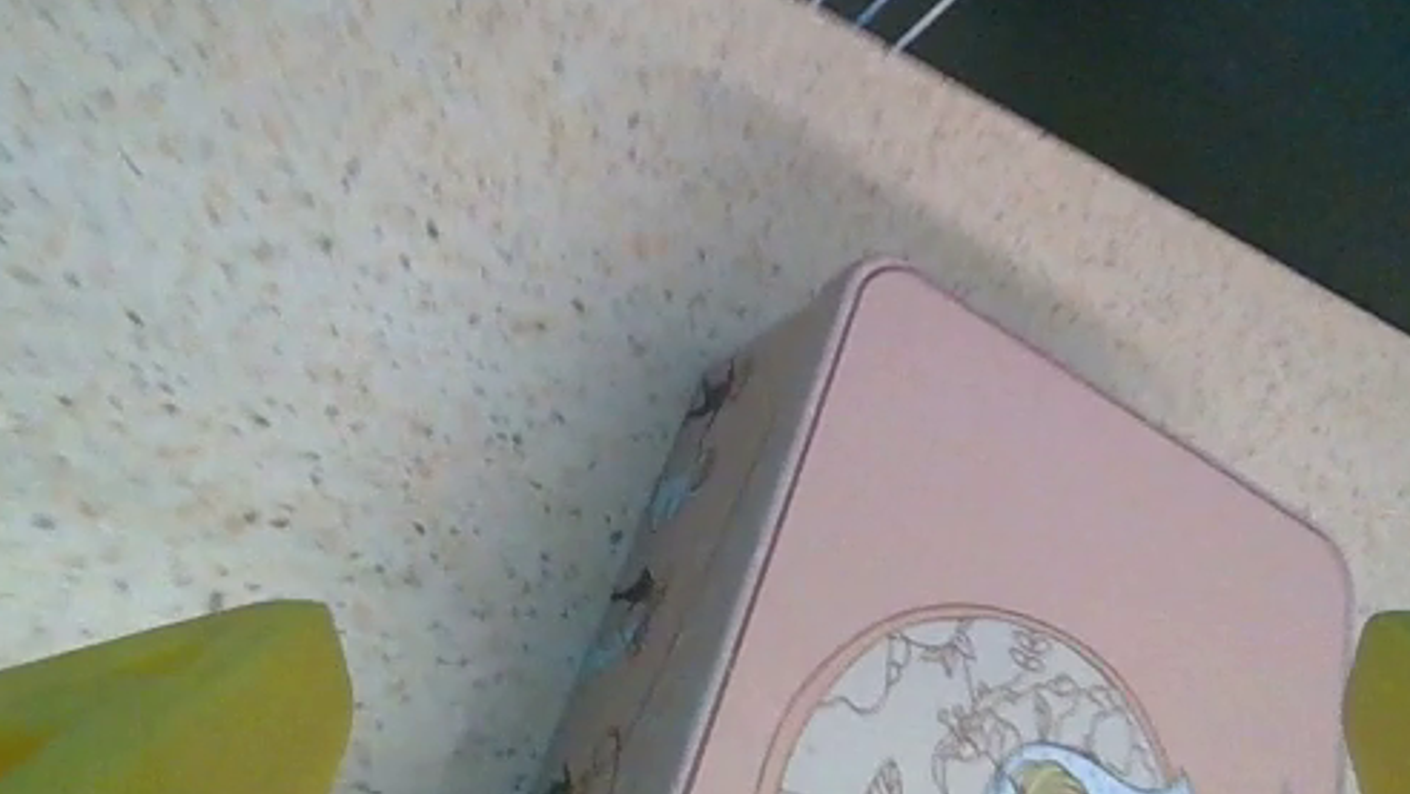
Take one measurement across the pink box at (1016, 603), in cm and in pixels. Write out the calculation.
Actual span ~ 20.1 cm
Endpoints: (611, 603), (1348, 603)
Span in the image = 1348 - 611 = 737 px
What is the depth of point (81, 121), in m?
0.27
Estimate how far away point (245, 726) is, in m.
0.08
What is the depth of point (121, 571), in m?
0.24
